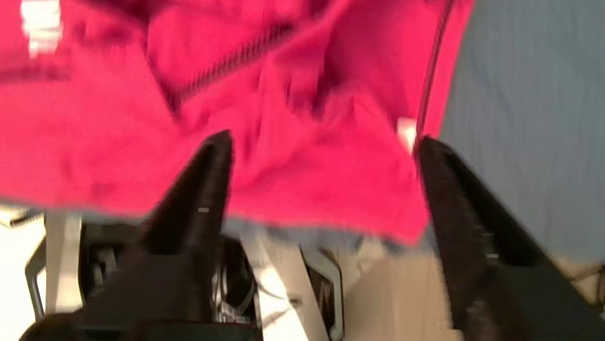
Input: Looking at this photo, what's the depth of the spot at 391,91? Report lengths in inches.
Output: 7.4 in
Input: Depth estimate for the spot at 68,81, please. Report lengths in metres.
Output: 0.205 m
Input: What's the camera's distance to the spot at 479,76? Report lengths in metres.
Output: 0.181 m
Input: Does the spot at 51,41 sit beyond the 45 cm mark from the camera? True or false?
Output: false
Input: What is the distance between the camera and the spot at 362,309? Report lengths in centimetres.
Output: 90.8 cm
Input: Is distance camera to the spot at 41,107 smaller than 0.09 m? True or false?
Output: false
